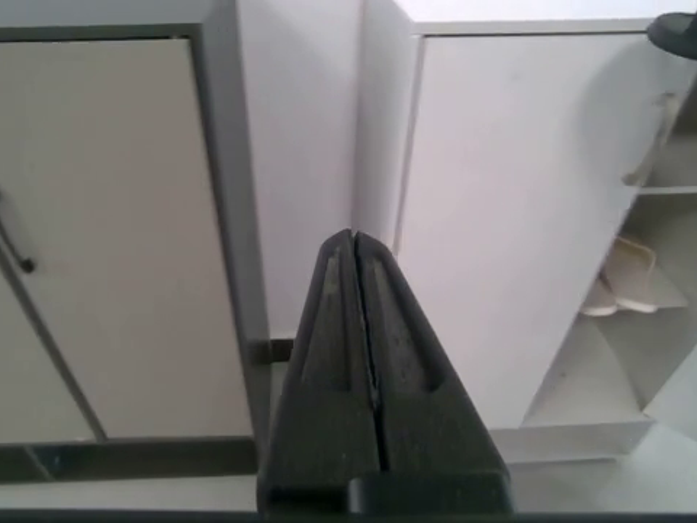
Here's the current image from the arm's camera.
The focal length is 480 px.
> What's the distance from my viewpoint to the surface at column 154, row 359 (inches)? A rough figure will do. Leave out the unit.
23
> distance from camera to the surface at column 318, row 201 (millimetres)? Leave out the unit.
781
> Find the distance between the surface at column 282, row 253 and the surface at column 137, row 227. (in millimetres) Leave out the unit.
394
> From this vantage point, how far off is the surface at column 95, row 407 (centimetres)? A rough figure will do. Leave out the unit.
65
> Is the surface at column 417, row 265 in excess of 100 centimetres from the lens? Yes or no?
No.
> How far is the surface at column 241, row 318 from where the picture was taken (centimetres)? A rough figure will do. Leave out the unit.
56
